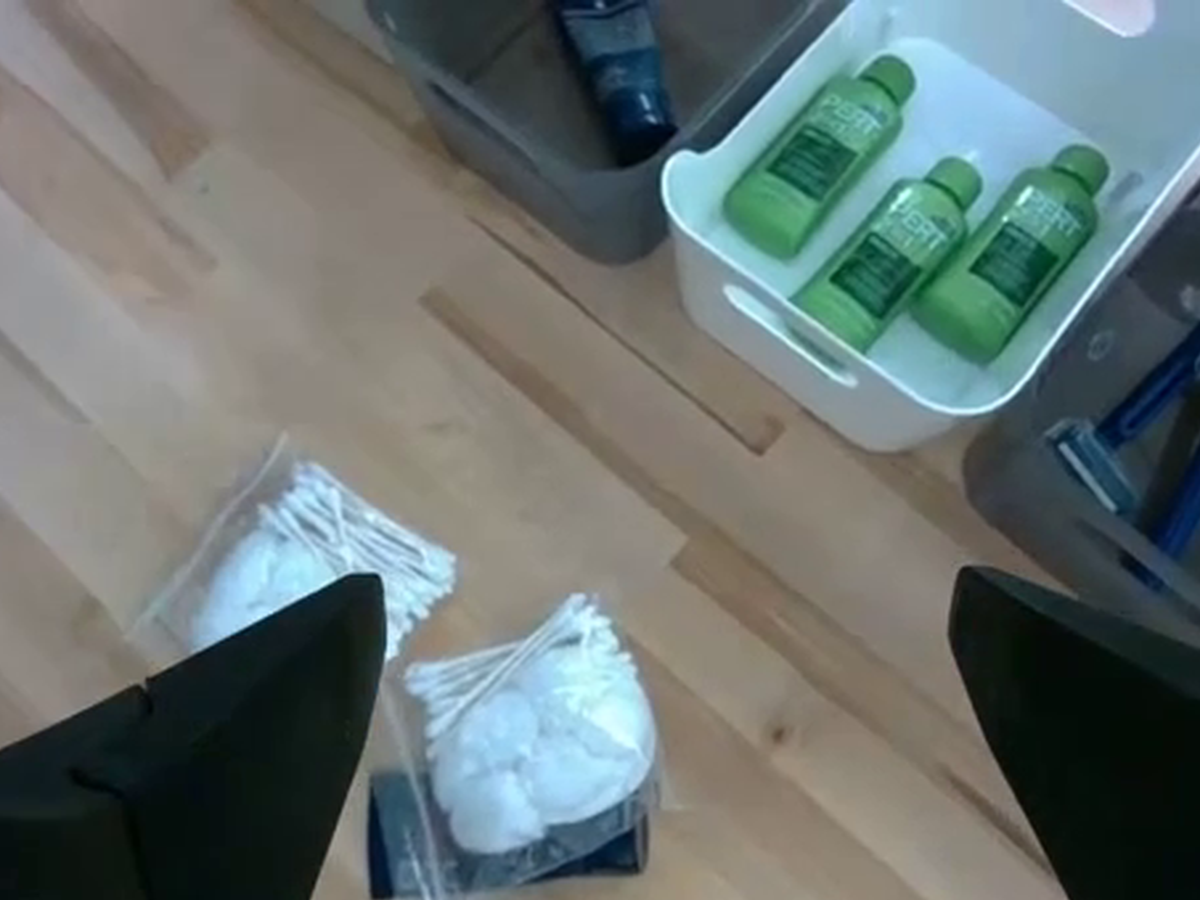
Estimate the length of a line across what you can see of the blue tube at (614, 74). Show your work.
Actual size ≈ 3.3 cm
Opposite edges: (590, 84), (659, 57)
Size in pixels = √((659 − 590)² + (84 − 57)²) = 74 px
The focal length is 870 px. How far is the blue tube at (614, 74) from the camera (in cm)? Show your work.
Distance = focal length × actual size / size in pixels = 870 × 3.3 / 74 = 38.8 cm
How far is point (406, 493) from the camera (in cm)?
35.3
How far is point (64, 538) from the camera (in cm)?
35.4
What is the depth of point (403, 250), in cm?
38.1
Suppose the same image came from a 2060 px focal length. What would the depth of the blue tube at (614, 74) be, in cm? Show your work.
Distance = focal length × actual size / size in pixels = 2060 × 3.3 / 74 = 91.9 cm
